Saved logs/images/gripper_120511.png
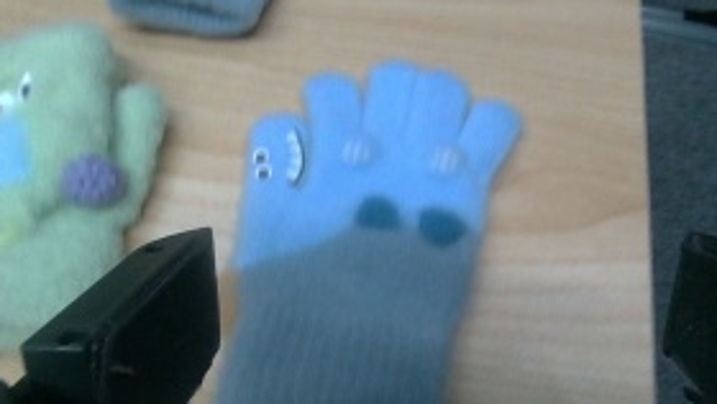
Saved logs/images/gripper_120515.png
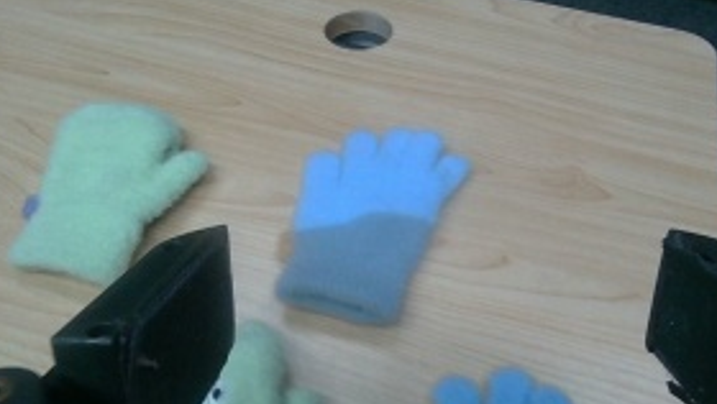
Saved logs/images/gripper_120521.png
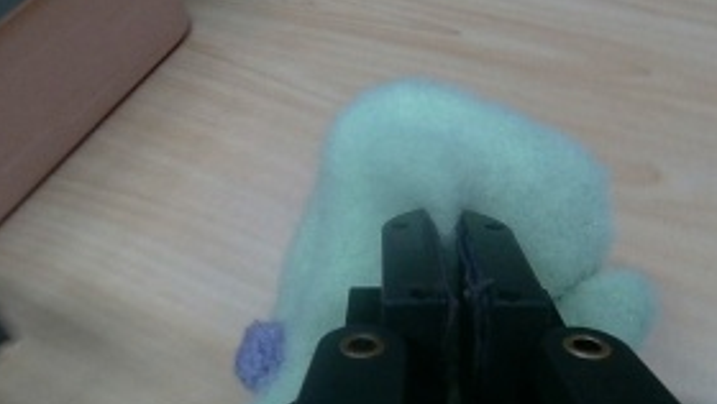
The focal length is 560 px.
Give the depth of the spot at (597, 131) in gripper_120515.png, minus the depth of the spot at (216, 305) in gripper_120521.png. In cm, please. 11.7 cm
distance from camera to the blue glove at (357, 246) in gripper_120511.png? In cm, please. 15.8 cm
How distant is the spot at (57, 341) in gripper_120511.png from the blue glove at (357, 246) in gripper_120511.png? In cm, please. 10.1 cm
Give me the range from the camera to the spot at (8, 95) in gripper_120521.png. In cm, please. 24.6 cm
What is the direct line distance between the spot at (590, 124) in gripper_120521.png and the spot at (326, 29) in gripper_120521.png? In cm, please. 15.4 cm
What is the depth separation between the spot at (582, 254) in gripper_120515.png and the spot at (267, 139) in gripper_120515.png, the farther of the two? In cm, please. 6.0 cm
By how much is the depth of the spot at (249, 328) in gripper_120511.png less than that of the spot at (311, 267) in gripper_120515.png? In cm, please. 11.3 cm
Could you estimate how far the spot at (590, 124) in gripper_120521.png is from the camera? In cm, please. 25.3 cm
